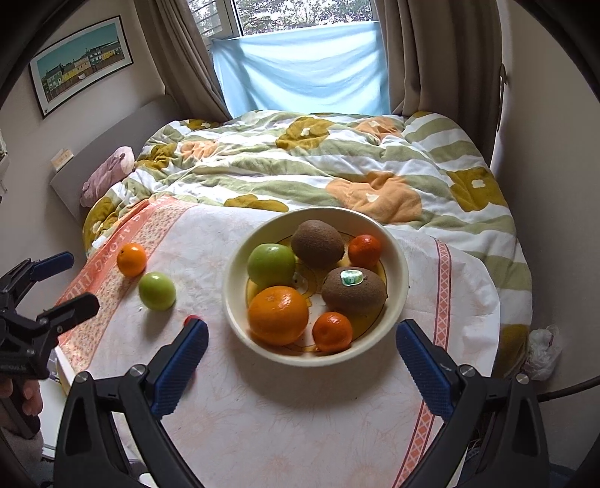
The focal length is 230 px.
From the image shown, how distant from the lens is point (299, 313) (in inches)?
7.74

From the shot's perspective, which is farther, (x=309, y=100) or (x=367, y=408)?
(x=309, y=100)

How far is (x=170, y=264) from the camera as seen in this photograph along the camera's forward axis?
330mm

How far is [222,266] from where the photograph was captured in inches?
12.06

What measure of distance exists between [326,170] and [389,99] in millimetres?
809

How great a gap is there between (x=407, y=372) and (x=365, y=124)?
1013 millimetres

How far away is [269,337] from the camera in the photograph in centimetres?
19.2

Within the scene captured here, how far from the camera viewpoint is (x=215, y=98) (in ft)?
4.042

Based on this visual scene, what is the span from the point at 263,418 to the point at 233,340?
0.093 metres

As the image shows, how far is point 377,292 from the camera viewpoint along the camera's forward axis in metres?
0.204

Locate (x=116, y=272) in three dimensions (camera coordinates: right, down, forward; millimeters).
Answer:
(-364, 30, 348)

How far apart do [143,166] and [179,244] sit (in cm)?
96.1

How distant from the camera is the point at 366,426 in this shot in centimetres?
16.0

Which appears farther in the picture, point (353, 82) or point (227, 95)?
point (227, 95)

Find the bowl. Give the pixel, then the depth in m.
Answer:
(403, 274), 0.213 m

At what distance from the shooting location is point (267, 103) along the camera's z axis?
130.8cm

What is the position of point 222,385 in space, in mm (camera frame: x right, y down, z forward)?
(-82, 135, 205)

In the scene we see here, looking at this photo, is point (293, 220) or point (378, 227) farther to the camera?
point (293, 220)
